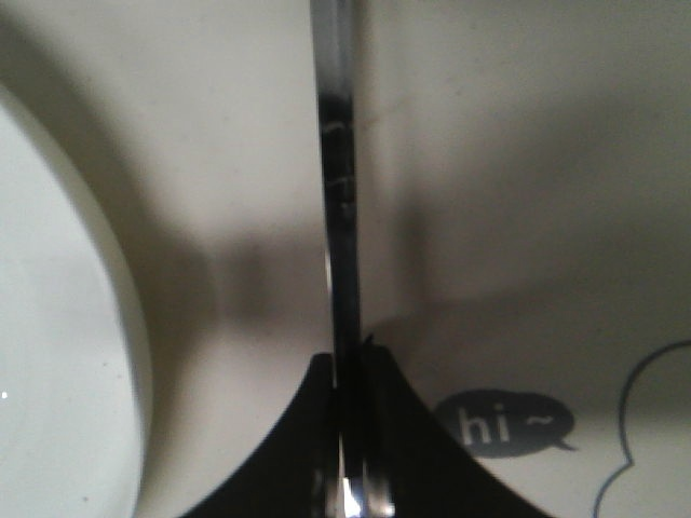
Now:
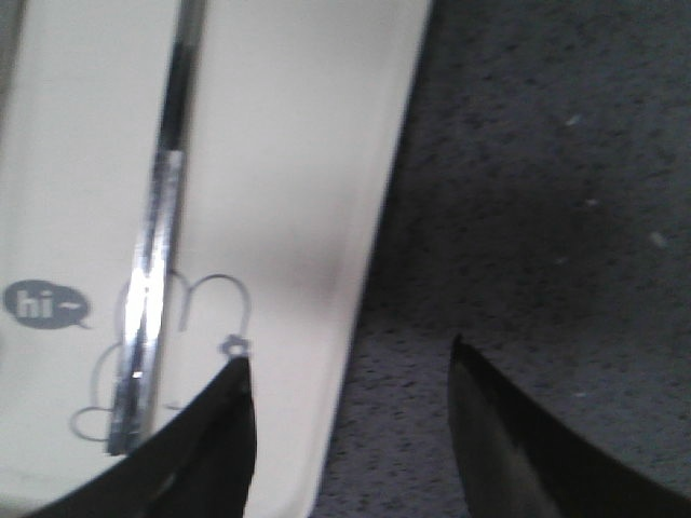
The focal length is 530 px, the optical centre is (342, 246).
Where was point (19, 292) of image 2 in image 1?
[460, 410]
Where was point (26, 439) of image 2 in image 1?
out of view
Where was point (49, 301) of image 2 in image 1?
[504, 418]
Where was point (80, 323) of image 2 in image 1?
[560, 443]
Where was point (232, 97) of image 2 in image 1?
out of view
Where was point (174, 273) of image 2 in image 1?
out of view
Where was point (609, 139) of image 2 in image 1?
out of view
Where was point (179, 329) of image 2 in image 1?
out of view
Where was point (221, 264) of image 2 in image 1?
out of view
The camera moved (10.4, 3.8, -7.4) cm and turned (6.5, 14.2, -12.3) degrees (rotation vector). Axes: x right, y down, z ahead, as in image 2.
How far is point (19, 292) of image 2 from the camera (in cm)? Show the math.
Same point in image 1: (460, 410)
Lens distortion: small
Without the rotation = (460, 410) rotated by (-6.5, -14.2, 12.3) degrees = (285, 483)
Shift in x = 285 - 19 = 266 px
Pixels from centre = 285 - 342 = -57 px
Depth = (focal length * move right - pixels from centre * move ahead) / shift = (530 * 10.4 - (-57) * (-7.4)) / 266 = (5512 - 421.8) / 266 = 5090.2 / 266 = 19.1 cm
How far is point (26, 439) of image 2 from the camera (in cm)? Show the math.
Same point in image 1: out of view, so can't triangulate
Estimated depth ≈ 20.5 cm
